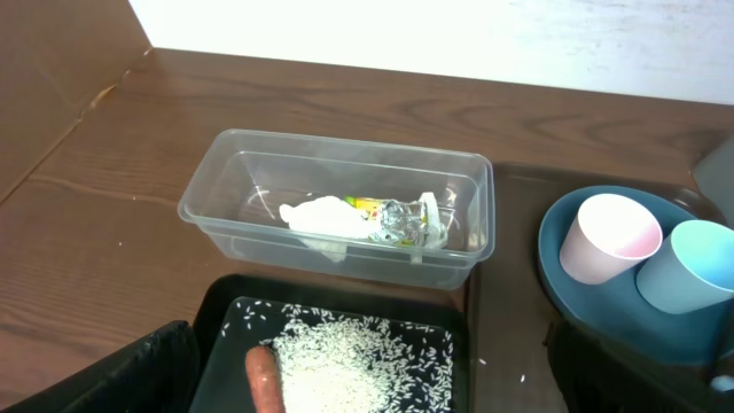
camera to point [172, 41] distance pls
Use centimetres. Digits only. 71.7
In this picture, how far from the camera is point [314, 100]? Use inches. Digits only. 24.5
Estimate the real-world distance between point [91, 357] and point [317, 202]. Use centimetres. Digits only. 29.0
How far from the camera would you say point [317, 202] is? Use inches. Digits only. 18.0
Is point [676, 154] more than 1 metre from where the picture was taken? No.
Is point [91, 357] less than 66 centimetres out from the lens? Yes.
